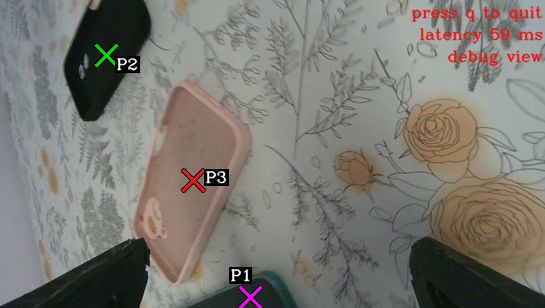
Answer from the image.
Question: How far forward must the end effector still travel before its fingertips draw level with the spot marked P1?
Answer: around 4.9 cm

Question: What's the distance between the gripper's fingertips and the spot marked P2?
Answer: around 26.2 cm

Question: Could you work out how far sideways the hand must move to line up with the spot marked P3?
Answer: left by 6.2 cm

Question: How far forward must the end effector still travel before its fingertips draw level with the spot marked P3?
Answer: around 10.3 cm

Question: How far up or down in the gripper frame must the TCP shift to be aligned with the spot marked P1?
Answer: down by 8.5 cm

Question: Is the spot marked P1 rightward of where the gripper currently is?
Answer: no

